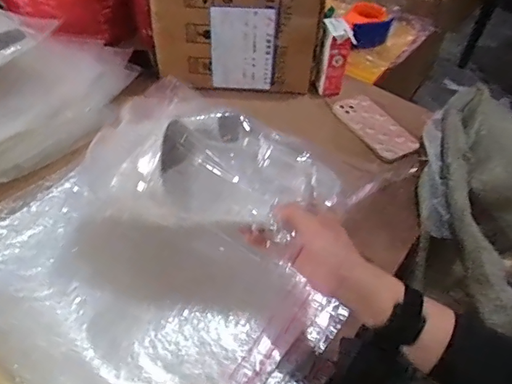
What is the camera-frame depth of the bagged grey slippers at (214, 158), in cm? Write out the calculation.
Edge pixels: (128, 103), (332, 205)
Physical size parallel to the image plane ≈ 24.5 cm
Size in the image = √((332 − 128)² + (205 − 103)²) = 228 px
Focal length ≈ 470 px
Distance from the camera = focal length × physical size ÷ size in the image = 470 × 24.5 ÷ 228 = 50.5 cm
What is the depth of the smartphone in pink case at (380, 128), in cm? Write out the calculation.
Edge pixels: (342, 99), (405, 154)
Physical size parallel to the image plane ≈ 15.3 cm
Size in the image = √((405 − 342)² + (154 − 99)²) = 84 px
Distance from the camera = focal length × physical size ÷ size in the image = 470 × 15.3 ÷ 84 = 85.6 cm
